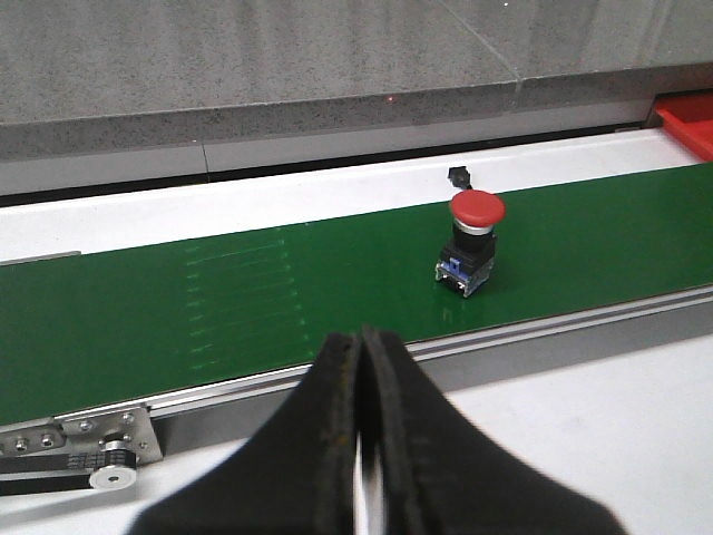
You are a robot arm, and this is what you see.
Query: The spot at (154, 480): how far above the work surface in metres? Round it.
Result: 0.00
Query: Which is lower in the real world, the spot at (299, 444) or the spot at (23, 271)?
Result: spot at (23, 271)
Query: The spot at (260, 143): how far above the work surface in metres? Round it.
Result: 0.04
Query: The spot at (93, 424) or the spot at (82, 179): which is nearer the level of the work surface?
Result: spot at (82, 179)
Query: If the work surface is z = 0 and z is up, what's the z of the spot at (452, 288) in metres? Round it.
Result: 0.07
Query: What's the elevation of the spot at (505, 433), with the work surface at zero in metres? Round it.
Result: 0.00
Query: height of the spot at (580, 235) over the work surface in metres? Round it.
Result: 0.07
